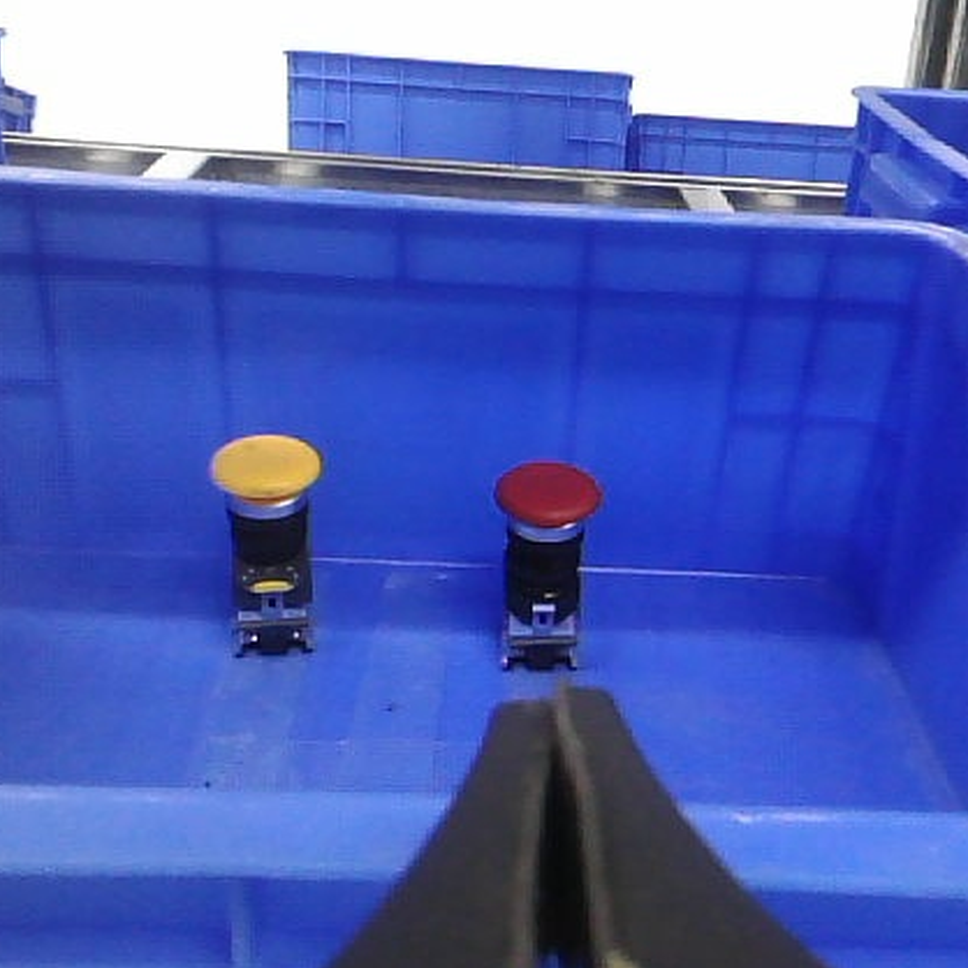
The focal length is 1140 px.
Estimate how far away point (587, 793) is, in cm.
9.1
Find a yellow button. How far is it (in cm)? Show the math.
Location: (265, 466)
Opposite edges: (211, 468), (320, 468)
Size in pixels = 320 - 211 = 109 px
Real size ≈ 3.8 cm
Distance from the camera = focal length · real size / size in pixels = 1140 · 3.8 / 109 = 39.7 cm
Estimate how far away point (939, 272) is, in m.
0.424
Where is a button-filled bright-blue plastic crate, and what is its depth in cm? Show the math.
Location: (350, 103)
Opposite edges: (289, 99), (627, 122)
Size in pixels = √((627 - 289)² + (122 - 99)²) = 339 px
Real size ≈ 41.4 cm
Distance from the camera = focal length · real size / size in pixels = 1140 · 41.4 / 339 = 139.2 cm
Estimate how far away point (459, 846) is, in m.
0.084
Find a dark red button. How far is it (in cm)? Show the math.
Location: (547, 494)
Opposite edges: (496, 494), (600, 494)
Size in pixels = 600 - 496 = 104 px
Real size ≈ 3.8 cm
Distance from the camera = focal length · real size / size in pixels = 1140 · 3.8 / 104 = 41.7 cm
